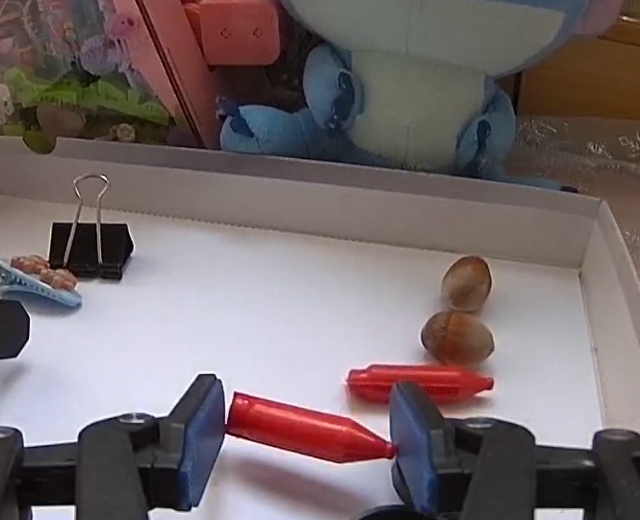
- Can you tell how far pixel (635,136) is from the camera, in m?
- 0.320 m
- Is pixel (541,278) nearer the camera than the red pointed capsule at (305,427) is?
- no
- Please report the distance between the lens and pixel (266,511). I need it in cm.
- 15.6 cm
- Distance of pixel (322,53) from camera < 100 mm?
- no
